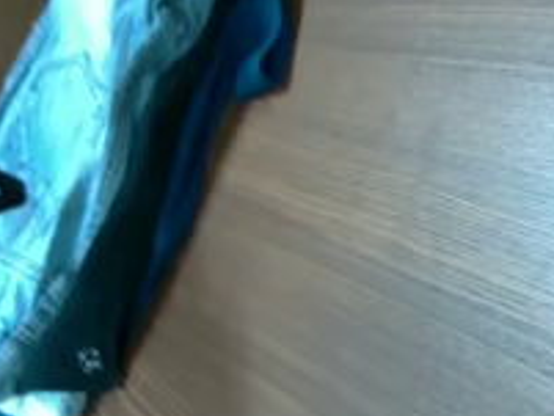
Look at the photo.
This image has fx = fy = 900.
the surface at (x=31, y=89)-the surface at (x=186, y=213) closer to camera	surface at (x=186, y=213)
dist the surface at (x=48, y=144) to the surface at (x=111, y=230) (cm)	14
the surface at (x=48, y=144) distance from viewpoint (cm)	68
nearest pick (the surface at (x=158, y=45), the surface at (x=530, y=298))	surface at (x=530, y=298)
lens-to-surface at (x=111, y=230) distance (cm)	57
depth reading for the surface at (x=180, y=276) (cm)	57
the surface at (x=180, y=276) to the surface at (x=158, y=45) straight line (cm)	14
